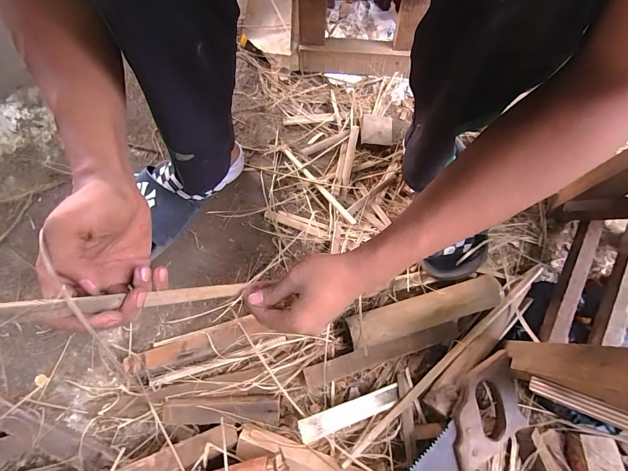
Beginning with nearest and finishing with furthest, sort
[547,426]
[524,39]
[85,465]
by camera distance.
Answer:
[524,39]
[85,465]
[547,426]

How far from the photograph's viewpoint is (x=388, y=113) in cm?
64.9

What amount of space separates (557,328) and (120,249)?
580 millimetres

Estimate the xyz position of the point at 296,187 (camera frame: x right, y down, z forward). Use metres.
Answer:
(-0.033, -0.092, 0.595)

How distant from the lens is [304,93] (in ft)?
2.242

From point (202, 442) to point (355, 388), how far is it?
0.724ft

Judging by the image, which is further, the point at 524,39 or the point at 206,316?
the point at 206,316

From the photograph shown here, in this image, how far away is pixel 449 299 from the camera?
0.468 meters

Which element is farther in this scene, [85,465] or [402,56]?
[402,56]

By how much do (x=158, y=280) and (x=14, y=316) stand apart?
0.326 ft

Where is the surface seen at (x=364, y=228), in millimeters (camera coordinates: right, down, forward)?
(91, -13, 562)

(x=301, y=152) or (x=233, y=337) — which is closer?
(x=233, y=337)

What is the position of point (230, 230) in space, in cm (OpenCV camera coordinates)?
(-14.9, -0.9, 55.9)

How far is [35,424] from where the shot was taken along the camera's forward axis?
414 millimetres

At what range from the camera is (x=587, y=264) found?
19.02 inches

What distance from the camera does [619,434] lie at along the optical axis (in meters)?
0.441

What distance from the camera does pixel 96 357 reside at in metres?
0.468

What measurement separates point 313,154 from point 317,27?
23.4cm

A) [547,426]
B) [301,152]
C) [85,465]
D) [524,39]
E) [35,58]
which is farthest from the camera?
[301,152]

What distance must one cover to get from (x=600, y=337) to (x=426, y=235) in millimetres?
403

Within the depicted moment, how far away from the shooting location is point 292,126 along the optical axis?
0.657 meters

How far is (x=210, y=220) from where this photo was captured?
559 mm

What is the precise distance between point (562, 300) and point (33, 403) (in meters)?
0.790
